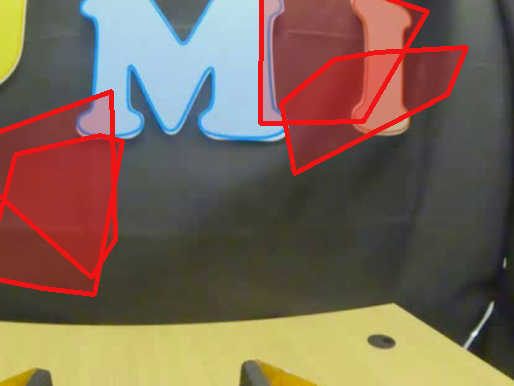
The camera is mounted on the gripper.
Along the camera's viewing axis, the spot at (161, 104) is 691 mm out.
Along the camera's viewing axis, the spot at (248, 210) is 762 mm out.
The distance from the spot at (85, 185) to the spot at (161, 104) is 218 mm.
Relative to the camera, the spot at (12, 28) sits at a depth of 584 mm.
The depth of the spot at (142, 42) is 665 mm.
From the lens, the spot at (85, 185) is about 669 mm away.
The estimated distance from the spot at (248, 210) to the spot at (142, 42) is 411 mm.
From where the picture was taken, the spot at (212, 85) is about 714 mm away.
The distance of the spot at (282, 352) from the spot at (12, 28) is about 844 mm.
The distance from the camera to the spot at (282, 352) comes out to 655 mm.
